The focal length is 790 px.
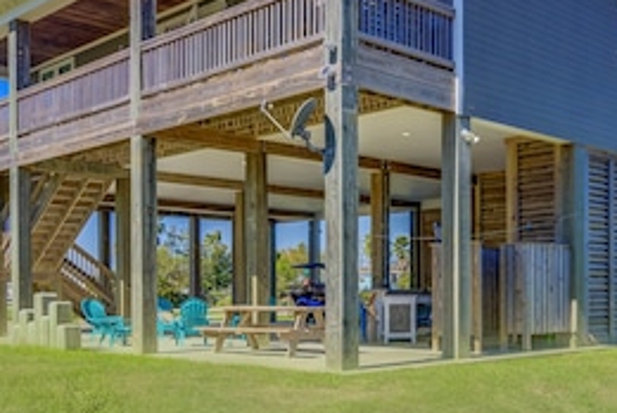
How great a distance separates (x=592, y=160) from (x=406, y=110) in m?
4.55

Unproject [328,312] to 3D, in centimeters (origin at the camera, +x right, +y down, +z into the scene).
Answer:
(26, 129, 963)

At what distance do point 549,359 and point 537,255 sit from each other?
261 centimetres

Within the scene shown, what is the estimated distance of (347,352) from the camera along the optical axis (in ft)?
31.3

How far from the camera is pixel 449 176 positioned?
447 inches

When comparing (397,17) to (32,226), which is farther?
(32,226)

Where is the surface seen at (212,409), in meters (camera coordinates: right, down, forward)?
(-0.86, 1.86, 7.26)

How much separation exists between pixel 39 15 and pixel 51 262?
572cm

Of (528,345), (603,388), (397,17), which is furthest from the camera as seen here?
(528,345)

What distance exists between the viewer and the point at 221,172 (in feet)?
62.8

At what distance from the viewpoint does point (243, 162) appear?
58.0ft

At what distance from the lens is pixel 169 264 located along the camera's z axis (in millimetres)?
38663

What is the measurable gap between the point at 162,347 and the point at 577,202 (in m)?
7.80

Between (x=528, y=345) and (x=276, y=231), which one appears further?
(x=276, y=231)

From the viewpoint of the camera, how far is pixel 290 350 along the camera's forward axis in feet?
37.1

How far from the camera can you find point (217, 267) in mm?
38038

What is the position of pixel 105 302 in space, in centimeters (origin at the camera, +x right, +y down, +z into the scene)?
(-516, 248, 2075)

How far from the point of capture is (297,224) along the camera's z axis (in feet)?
97.8

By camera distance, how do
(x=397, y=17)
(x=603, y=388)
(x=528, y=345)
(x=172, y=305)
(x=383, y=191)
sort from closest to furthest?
(x=603, y=388)
(x=397, y=17)
(x=528, y=345)
(x=383, y=191)
(x=172, y=305)

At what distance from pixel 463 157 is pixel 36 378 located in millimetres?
6471

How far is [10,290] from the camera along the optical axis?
59.3ft

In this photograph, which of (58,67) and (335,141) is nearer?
(335,141)

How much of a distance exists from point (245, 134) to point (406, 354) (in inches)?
201
